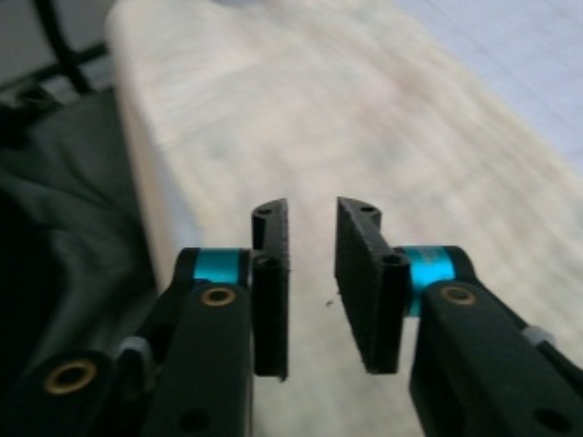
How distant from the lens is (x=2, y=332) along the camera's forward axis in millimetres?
254

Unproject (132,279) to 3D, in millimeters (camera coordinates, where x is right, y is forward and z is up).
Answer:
(-136, 330, -52)

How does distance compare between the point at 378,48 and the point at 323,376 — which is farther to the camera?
the point at 378,48

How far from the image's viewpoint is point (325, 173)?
0.652 ft

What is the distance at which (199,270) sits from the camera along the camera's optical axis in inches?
3.21

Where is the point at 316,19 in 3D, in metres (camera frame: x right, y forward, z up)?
(0.016, 0.260, 0.131)

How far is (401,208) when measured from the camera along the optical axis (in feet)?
0.596

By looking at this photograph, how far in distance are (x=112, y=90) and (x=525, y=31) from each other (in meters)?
0.350

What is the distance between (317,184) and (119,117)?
265mm

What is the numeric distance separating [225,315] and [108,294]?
0.289m

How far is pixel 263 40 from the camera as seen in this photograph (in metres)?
0.260

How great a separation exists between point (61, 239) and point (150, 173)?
0.529 ft

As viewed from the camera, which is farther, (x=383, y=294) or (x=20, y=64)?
(x=20, y=64)

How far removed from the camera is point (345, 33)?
247 mm

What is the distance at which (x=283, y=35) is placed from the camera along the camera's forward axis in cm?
25.9

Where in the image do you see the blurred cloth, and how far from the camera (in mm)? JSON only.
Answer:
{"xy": [296, 110], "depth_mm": 224}

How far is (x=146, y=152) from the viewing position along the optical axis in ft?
0.767

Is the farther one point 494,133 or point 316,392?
point 494,133
